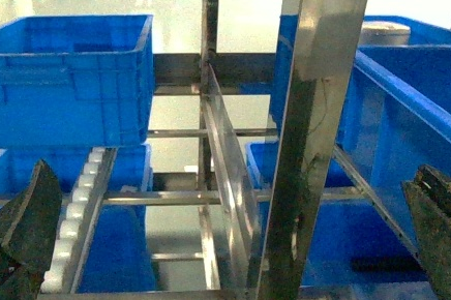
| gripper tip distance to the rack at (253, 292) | 31.6 cm. |
